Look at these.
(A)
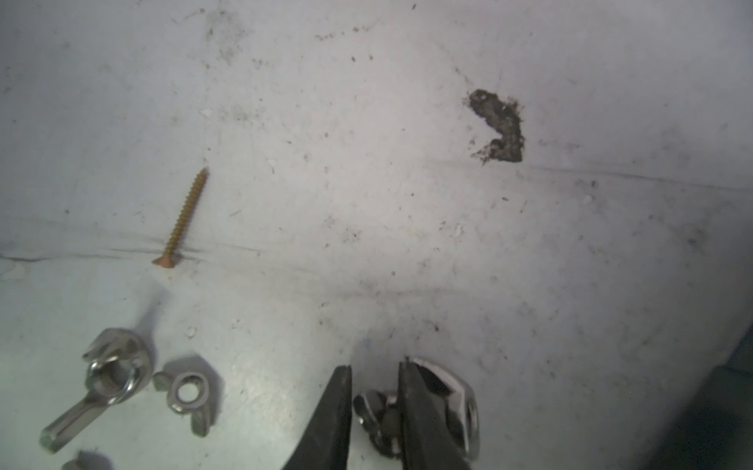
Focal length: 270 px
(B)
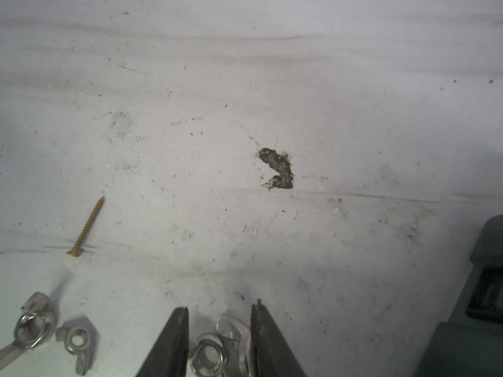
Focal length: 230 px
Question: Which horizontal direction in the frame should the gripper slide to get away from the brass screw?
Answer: right

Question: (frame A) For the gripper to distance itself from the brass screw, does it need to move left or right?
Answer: right

